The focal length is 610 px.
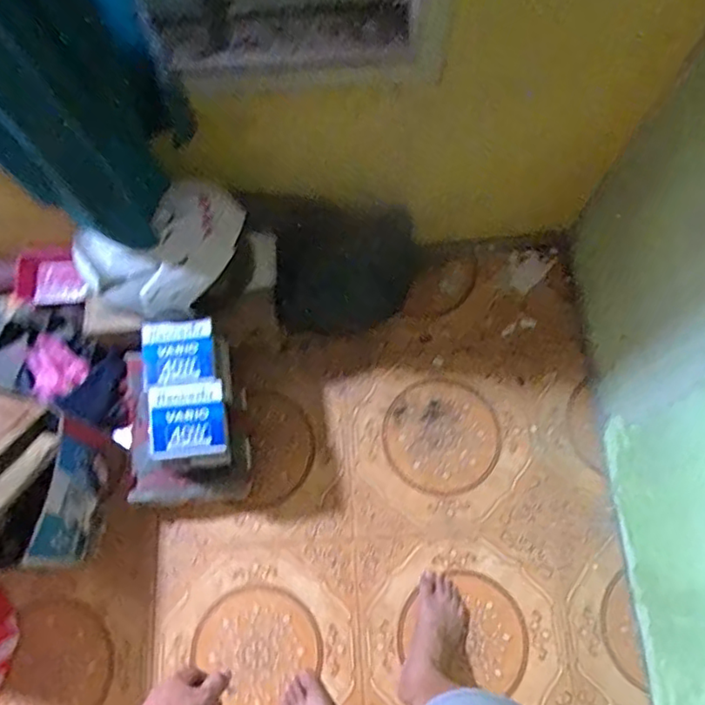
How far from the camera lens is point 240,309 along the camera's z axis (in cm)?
123.2

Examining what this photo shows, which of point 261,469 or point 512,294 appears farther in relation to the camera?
point 512,294

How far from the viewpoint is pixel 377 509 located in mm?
1271

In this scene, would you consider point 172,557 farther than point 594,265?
No

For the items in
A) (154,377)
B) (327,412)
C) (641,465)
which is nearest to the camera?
(154,377)

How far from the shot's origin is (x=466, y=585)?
1.205m

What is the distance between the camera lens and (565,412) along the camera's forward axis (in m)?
1.306

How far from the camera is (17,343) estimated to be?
1332 mm

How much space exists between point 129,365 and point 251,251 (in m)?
0.352

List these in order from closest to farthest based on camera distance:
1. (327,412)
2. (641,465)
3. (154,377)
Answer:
(154,377) < (641,465) < (327,412)

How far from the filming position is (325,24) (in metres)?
0.952

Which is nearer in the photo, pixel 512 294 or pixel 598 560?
pixel 598 560

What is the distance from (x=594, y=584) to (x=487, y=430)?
36.2cm

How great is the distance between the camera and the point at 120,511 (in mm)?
1200

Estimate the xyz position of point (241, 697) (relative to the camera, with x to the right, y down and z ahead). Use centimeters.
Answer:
(-20.7, 64.5, 114.6)

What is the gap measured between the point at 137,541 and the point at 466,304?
2.834 feet

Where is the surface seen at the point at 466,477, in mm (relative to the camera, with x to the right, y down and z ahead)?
(238, 260, 1277)

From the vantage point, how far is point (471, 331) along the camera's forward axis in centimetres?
138.8

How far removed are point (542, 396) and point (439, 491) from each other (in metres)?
0.306

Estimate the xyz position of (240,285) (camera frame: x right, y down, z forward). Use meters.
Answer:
(-0.221, -0.131, 1.211)

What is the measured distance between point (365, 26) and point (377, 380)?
2.295 ft

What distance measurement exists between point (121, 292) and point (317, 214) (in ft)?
1.424

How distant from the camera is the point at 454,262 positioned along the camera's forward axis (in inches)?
55.21
